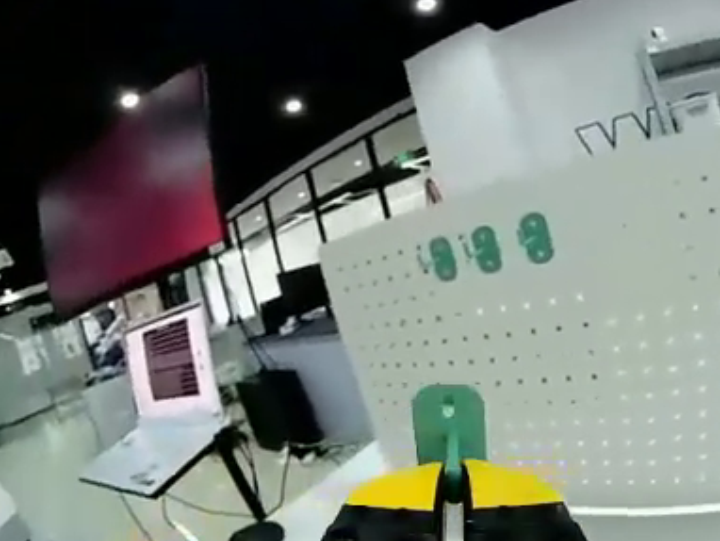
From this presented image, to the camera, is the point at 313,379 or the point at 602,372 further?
the point at 313,379

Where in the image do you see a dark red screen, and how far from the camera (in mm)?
(129,191), 671 mm

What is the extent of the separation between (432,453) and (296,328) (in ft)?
9.12

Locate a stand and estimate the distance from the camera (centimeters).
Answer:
[242, 481], 84.8 centimeters

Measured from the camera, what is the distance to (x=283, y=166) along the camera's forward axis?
5.17 m

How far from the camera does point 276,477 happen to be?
2.27 m

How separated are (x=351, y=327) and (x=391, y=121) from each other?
3761 millimetres

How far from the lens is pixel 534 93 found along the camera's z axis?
2457 millimetres

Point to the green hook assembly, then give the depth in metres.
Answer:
[449, 417], 0.125 metres

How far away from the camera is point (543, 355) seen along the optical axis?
13.33 inches

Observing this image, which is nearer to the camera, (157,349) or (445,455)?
(445,455)

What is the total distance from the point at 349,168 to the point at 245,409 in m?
2.83

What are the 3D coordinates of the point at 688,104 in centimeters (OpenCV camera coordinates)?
(158.6, -87.8, 136.2)

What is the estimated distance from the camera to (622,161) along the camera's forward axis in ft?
0.84

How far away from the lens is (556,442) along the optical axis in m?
0.34

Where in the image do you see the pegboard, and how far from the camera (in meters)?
(692, 340), 0.237 meters

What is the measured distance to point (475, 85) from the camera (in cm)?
249.8

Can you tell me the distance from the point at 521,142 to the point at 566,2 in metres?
1.18

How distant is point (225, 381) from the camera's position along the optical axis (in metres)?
4.64

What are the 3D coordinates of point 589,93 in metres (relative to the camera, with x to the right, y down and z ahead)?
(1.480, -1.236, 2.177)

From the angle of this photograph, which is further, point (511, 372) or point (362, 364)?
point (362, 364)
